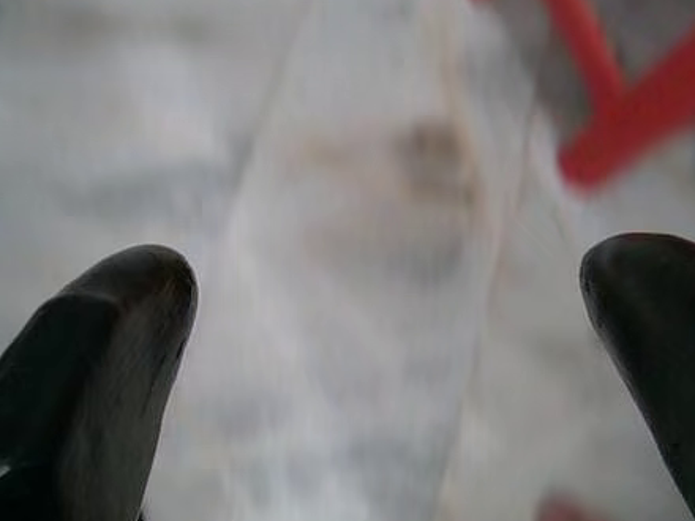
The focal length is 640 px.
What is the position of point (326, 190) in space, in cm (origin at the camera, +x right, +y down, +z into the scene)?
(-2.7, -8.4, 76.3)

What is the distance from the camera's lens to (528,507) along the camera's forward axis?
73.2cm

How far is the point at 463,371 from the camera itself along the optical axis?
2.450ft

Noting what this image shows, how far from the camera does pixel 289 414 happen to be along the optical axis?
69.0 cm

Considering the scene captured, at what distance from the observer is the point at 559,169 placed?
84.6cm

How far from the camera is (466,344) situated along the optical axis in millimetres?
756

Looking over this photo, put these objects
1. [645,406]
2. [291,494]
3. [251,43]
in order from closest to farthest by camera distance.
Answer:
[645,406] < [291,494] < [251,43]

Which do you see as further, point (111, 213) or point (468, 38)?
point (468, 38)

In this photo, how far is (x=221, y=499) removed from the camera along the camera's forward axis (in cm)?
65.3

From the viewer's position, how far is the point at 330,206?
75.9cm

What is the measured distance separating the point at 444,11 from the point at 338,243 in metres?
0.353

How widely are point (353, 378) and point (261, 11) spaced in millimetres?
473

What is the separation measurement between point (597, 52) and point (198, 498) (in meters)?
0.662

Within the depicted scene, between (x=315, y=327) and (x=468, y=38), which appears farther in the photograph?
(x=468, y=38)

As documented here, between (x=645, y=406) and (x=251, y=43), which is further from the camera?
(x=251, y=43)

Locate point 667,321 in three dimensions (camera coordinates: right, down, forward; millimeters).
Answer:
(40, 8, 83)

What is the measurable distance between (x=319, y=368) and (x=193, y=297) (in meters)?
0.615

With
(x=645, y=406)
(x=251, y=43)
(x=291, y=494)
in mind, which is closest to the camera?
(x=645, y=406)

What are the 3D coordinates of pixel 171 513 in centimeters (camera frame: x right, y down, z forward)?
(-18.3, 26.3, 63.9)

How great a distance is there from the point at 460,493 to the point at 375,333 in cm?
20.2

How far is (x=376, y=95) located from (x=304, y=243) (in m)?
0.218

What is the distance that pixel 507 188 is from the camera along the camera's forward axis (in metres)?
0.821

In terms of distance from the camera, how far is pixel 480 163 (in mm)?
820
